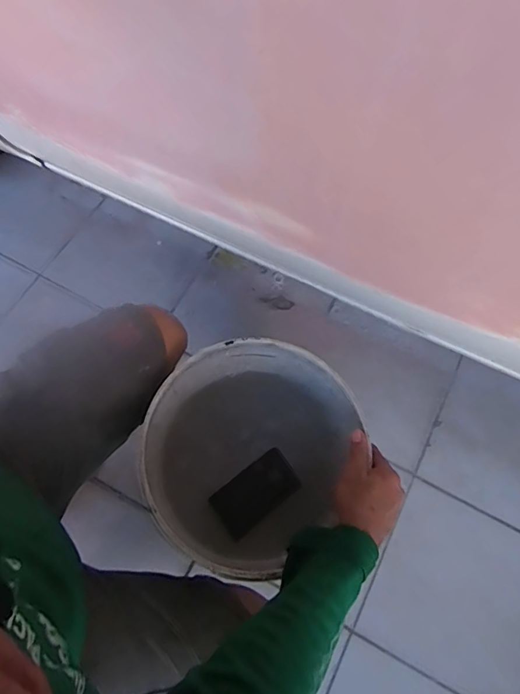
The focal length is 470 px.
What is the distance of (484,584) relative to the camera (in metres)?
0.84

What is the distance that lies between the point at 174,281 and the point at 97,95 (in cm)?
52.0

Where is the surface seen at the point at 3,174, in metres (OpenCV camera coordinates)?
(-0.636, -0.429, 1.157)

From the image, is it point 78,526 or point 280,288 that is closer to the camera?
point 78,526

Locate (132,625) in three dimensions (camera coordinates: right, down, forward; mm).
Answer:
(-152, 332, 556)

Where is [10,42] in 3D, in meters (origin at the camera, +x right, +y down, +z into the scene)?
(-0.309, -0.377, 0.577)

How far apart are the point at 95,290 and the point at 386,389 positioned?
26.82 inches

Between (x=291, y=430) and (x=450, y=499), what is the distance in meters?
0.41

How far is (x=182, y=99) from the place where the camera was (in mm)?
484

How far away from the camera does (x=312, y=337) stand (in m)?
1.03

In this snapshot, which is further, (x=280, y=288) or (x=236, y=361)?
(x=280, y=288)

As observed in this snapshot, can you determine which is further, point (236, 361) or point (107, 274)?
point (107, 274)

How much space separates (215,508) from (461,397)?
0.58m

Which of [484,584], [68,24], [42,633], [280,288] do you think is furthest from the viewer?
[280,288]

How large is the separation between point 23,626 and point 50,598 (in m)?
0.14

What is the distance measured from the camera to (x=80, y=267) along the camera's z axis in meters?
1.07

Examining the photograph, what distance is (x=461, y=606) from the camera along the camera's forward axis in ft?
2.71

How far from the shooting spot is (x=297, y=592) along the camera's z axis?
489 mm

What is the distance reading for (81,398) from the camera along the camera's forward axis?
603 mm

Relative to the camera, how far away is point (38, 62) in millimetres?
582

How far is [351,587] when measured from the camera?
19.36 inches

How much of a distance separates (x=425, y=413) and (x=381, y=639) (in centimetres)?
42.1

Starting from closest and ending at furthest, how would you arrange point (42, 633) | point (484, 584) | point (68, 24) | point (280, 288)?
point (42, 633) < point (68, 24) < point (484, 584) < point (280, 288)
